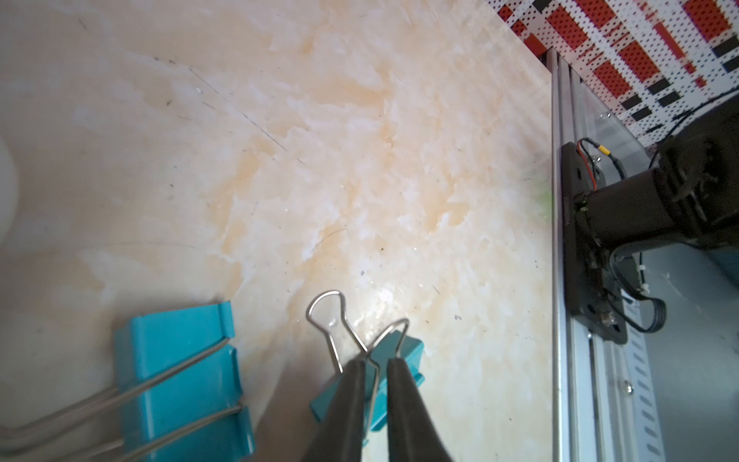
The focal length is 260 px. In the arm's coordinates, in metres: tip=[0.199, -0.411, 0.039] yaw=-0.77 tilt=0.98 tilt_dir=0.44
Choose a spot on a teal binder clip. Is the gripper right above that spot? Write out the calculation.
Teal binder clip: at (412, 350)
Spot straight below the gripper: (345, 370)
Gap right in the picture ≈ 0.023 m
Gap up in the picture ≈ 0.008 m
Picture right, in the arm's axes = (cos(yaw), sin(yaw)) = (cos(-0.77), sin(-0.77)) = (0.718, -0.696)
Picture up, in the arm's axes = (-sin(yaw), cos(yaw)) = (0.696, 0.718)
Move = gap right × picture right + gap up × picture up = 0.023 × (0.718, -0.696) + 0.008 × (0.696, 0.718) = (0.022, -0.010) m
Goal = tip + move = (0.199, -0.411) + (0.022, -0.010) = (0.221, -0.421) m
Length of the move = √(0.022² + (-0.010)²) = 0.024 m
Lined up (within 0.02 m)? 0.024 ≥ 0.02, so no
